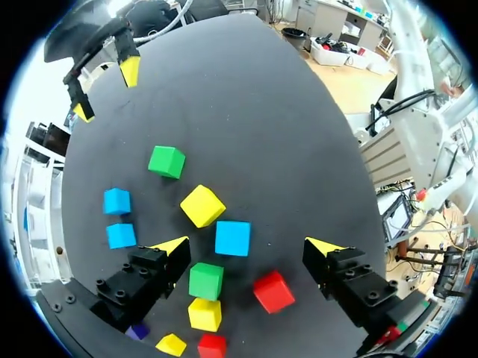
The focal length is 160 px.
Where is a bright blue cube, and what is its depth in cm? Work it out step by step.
Pixel: (233, 234)
Edge pixels: (216, 237), (250, 239)
Span in pixels = √((250 - 216)² + (239 - 237)²) = 34 px
Actual span ≈ 3.0 cm
Depth = focal length · actual span / span in pixels = 160 · 3.0 / 34 = 14.1 cm
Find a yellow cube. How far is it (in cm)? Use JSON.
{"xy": [202, 205], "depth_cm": 14.2}
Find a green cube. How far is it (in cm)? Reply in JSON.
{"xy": [205, 276], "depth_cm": 12.7}
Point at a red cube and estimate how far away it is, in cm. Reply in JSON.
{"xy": [272, 292], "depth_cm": 11.9}
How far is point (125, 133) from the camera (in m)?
0.21
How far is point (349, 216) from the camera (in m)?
0.16
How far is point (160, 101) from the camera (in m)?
0.22
